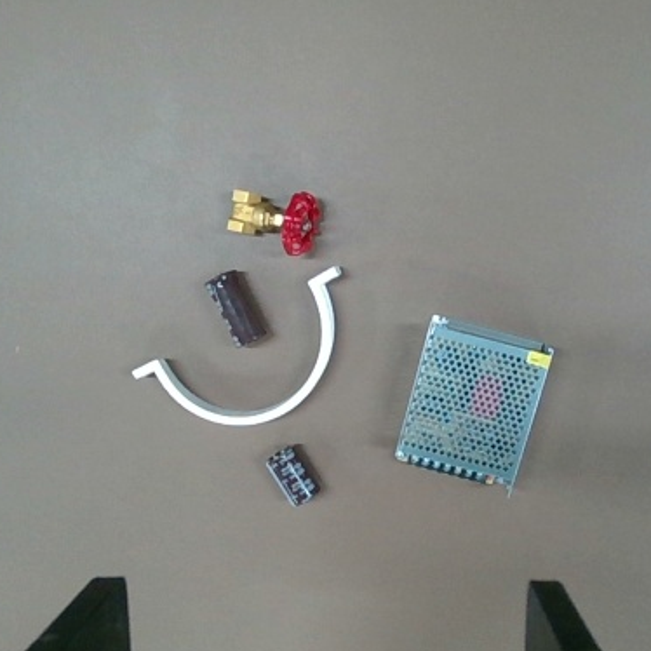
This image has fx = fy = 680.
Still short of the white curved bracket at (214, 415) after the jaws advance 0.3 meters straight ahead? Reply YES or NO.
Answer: YES.
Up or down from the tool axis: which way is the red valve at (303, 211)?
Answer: Up.
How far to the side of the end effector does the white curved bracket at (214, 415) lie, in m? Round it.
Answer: 0.12 meters to the left.
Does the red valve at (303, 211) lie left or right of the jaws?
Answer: Left.
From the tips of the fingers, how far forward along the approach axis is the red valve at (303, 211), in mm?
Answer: 382 millimeters.
